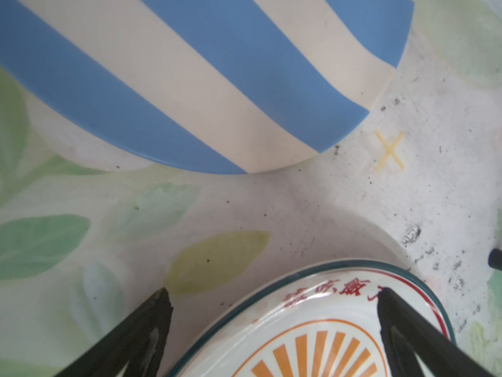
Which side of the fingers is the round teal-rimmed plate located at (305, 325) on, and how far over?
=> Right: 16 mm.
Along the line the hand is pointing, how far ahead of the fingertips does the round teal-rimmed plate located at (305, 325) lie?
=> 9 mm.
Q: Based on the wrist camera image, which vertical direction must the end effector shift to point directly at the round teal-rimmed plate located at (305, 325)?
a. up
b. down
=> b
